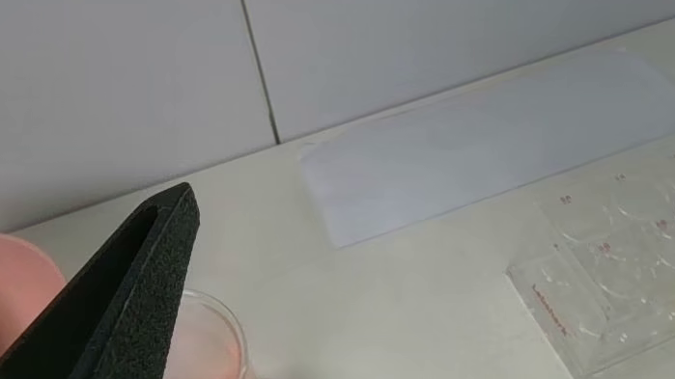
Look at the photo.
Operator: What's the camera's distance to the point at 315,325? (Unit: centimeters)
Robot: About 39.0 centimeters.
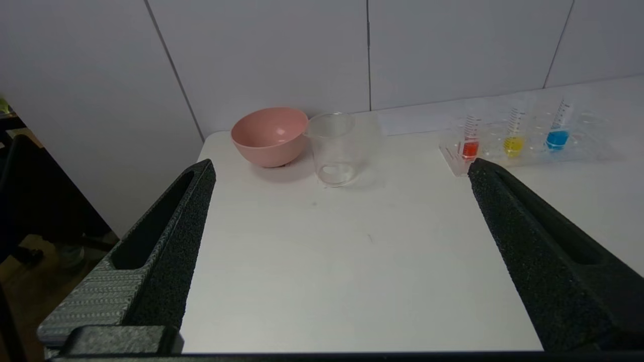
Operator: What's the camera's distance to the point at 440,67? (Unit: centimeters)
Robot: About 68.8 centimeters.
